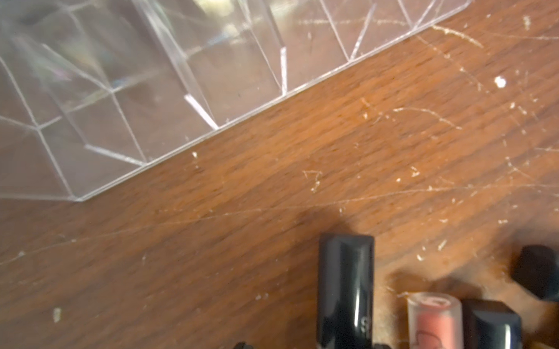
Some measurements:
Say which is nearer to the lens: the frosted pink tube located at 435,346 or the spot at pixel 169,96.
frosted pink tube located at 435,346

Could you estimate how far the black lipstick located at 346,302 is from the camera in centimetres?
8.2

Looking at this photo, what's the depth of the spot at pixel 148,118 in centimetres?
10.9

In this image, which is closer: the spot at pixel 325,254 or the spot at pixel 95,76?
spot at pixel 325,254

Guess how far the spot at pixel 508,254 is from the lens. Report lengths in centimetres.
9.8

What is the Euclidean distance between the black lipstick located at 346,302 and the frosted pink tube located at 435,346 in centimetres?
3.6

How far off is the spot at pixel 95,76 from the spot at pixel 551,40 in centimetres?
19.1

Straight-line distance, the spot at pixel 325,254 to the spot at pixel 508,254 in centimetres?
8.3

